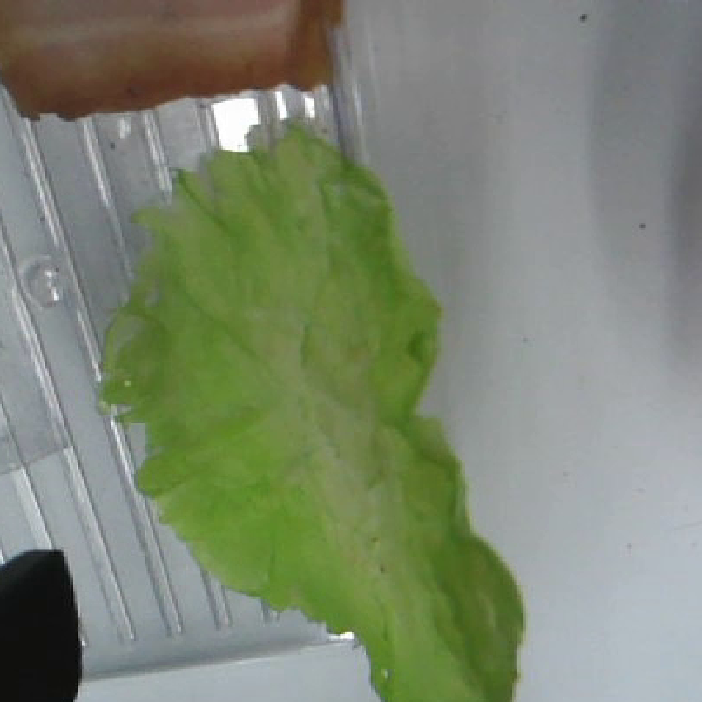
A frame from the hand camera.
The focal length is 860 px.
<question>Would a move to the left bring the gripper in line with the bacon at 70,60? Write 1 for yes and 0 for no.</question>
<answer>1</answer>
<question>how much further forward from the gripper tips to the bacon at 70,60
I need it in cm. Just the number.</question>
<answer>5.2</answer>
